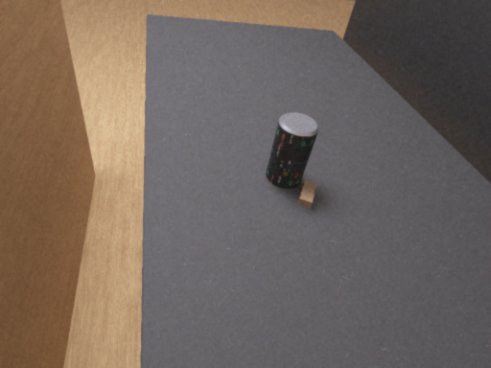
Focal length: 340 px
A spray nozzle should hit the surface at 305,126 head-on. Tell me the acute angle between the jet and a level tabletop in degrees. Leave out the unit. 90
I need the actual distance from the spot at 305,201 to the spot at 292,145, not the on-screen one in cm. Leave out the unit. 10.1
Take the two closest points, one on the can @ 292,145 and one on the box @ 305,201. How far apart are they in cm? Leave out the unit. 0.6
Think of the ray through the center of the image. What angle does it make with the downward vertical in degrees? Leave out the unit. 48
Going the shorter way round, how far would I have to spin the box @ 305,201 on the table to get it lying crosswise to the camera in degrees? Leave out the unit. 73
